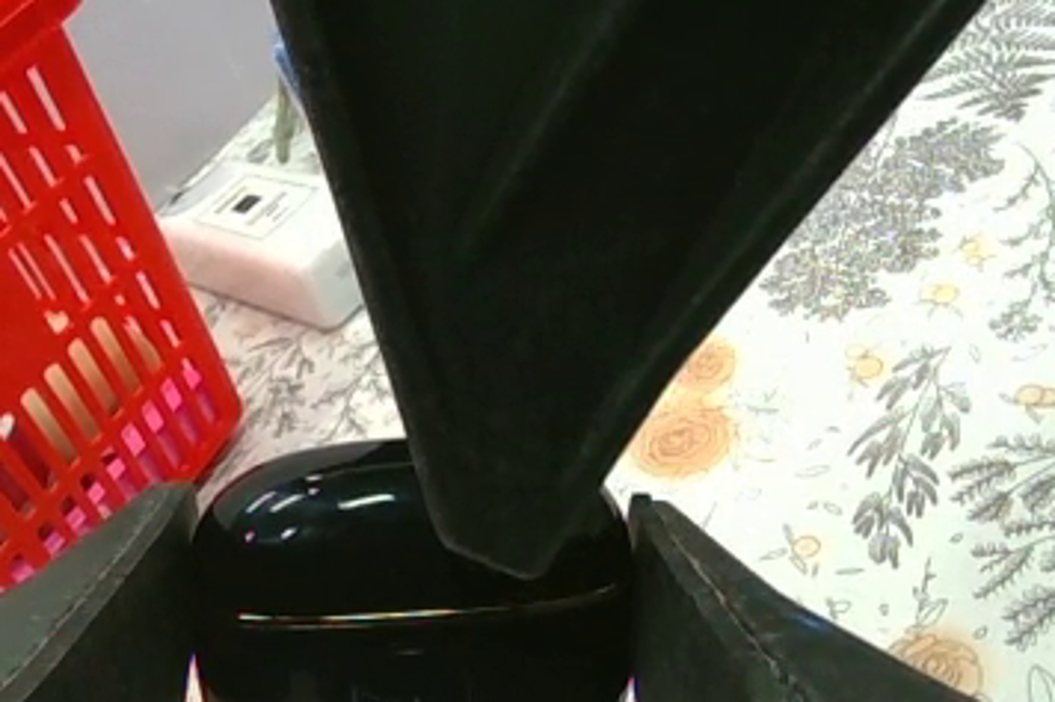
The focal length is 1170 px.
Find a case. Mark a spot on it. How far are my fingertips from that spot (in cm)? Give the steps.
Where the fingertips would meet: pixel (416, 521), depth ≈ 14.9 cm
Case: pixel (389, 682), depth ≈ 13.2 cm
Ahead = object depth - fingertip depth = 13.2 - 14.9 = -1.7 cm
Right of the fingertips ≈ -0.3 cm
Down from the fingertips ≈ 1.6 cm
Straight-line distance = √(ahead² + right² + down²) = √((-1.7)² + (-0.3)² + 1.6²) = 2.4 cm
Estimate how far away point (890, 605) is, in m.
0.38
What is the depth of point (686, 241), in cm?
11.0
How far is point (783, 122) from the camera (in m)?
0.10
